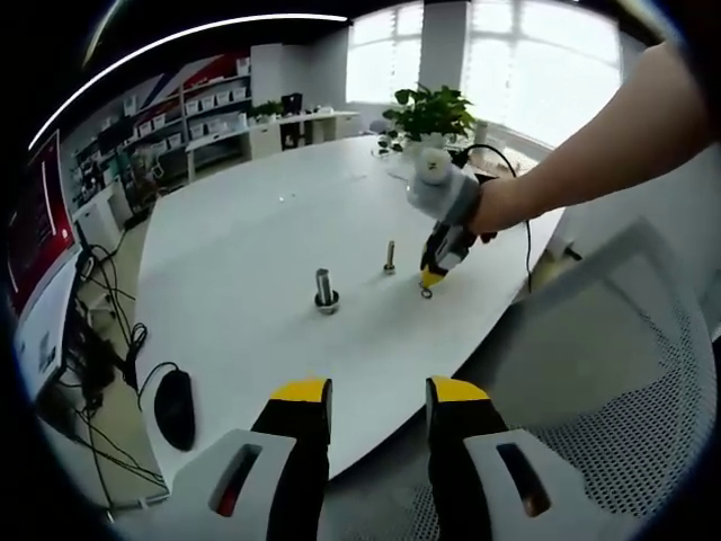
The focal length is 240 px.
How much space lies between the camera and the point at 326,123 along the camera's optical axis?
2.988 meters

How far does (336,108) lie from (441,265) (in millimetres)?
4809

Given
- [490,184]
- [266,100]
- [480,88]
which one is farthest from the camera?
[266,100]

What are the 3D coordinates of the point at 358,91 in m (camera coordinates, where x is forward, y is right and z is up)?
(3.249, -0.284, 3.167)

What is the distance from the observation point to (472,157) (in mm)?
1101

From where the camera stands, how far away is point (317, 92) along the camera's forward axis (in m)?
3.908

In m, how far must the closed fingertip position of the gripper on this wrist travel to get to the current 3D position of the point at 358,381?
0.161

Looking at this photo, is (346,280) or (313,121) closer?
(346,280)

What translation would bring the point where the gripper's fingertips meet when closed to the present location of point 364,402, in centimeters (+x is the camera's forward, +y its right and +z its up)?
(12.0, -1.0, -9.7)

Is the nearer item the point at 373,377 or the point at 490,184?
the point at 490,184

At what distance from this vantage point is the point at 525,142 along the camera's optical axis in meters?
1.852

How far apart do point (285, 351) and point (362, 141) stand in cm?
124.2

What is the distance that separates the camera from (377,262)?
423 millimetres

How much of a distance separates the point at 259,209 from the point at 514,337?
0.647m

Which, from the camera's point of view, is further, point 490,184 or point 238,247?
point 238,247

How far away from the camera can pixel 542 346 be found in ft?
0.822

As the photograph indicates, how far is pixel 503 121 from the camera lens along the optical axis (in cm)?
191.9

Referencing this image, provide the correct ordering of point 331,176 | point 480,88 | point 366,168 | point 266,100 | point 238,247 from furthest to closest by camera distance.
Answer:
point 266,100, point 480,88, point 366,168, point 331,176, point 238,247

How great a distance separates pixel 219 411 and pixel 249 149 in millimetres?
3208

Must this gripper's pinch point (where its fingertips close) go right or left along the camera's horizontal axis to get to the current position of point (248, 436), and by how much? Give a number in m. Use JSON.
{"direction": "left", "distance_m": 0.038}

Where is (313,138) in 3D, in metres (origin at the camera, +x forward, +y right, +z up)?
(3.123, -0.936, 2.073)

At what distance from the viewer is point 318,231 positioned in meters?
0.491

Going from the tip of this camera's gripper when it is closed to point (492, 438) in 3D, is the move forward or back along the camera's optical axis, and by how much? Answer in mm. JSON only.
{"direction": "back", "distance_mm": 72}

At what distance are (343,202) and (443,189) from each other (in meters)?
0.403

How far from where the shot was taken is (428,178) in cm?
22.7

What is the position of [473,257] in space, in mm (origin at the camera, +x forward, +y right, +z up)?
(448, 197, 33)

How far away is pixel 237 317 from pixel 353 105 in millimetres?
4440
